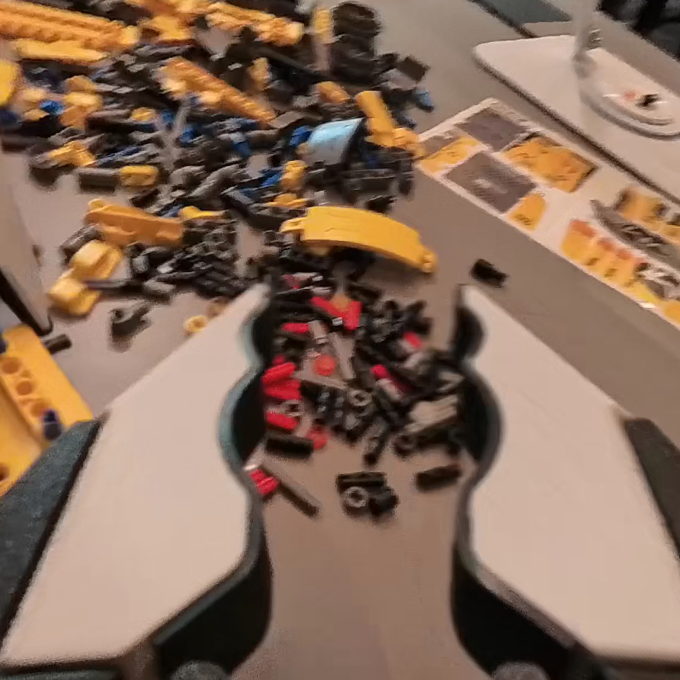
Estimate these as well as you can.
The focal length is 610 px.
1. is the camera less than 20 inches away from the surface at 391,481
Yes.
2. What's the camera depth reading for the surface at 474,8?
Looks like 21.8 inches.
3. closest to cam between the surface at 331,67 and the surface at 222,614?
The surface at 222,614 is nearer.
